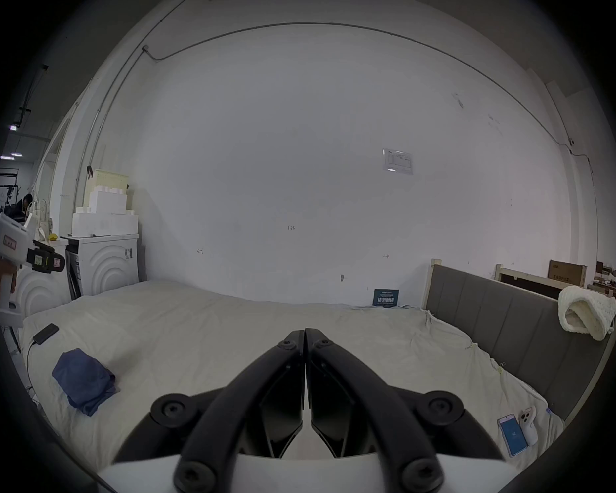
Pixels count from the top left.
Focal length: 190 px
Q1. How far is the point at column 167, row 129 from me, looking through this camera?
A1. About 113.5 centimetres from the camera.

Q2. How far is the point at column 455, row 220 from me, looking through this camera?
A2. About 109.0 centimetres from the camera.

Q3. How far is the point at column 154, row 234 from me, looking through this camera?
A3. About 120.3 centimetres from the camera.

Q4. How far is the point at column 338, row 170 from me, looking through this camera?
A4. About 111.2 centimetres from the camera.

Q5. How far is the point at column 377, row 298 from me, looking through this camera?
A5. About 115.3 centimetres from the camera.

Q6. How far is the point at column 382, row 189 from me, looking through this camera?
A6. About 110.8 centimetres from the camera.

